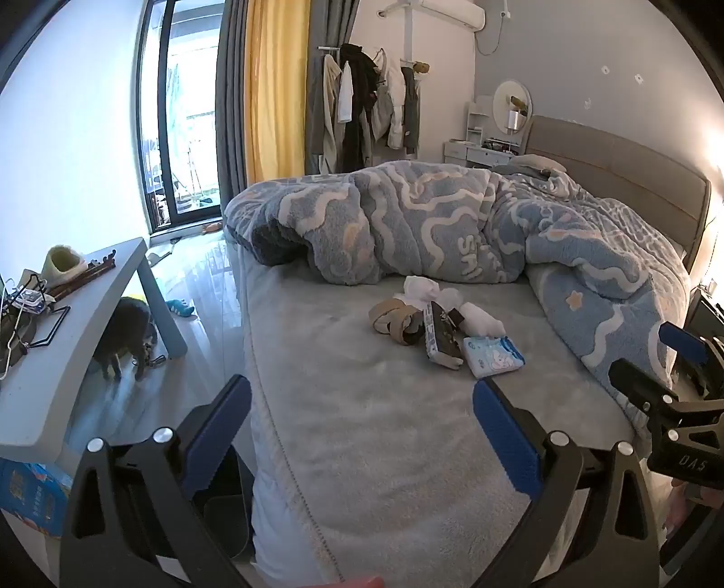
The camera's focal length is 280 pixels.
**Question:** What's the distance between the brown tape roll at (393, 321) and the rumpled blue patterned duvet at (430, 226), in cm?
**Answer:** 21.4 centimeters

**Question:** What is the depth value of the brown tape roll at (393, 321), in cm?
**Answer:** 33.1 centimeters

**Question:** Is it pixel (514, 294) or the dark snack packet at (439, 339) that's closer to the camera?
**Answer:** the dark snack packet at (439, 339)

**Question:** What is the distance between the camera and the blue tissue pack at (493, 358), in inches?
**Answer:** 11.9 inches

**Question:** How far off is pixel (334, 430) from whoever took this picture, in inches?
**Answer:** 9.2 inches

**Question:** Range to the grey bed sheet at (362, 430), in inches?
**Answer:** 9.2 inches

